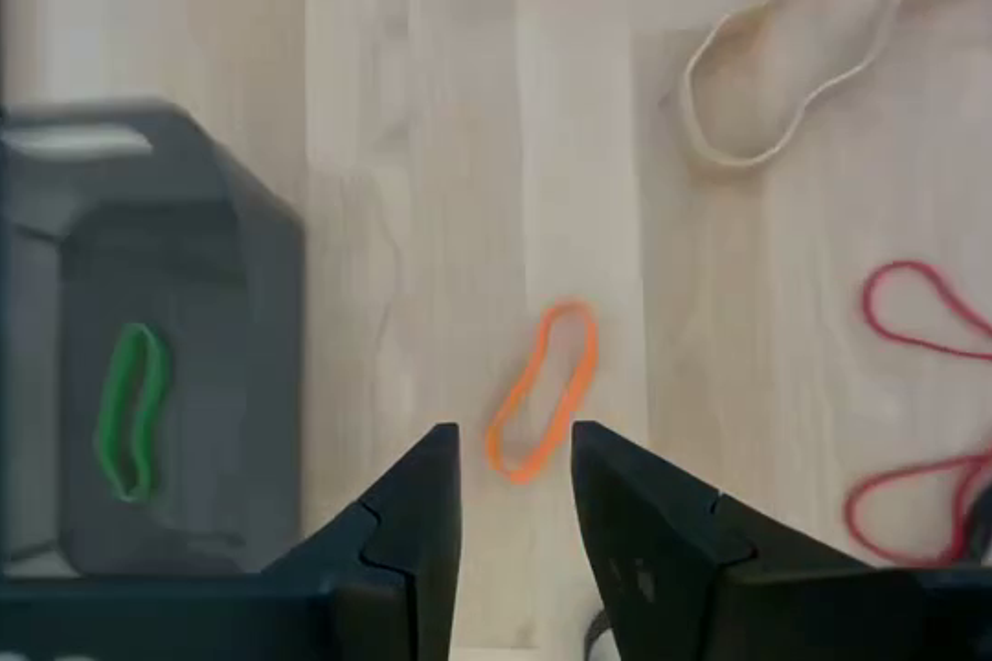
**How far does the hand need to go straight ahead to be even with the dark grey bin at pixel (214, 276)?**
160 millimetres

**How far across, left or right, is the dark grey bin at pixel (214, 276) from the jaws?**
left 118 millimetres

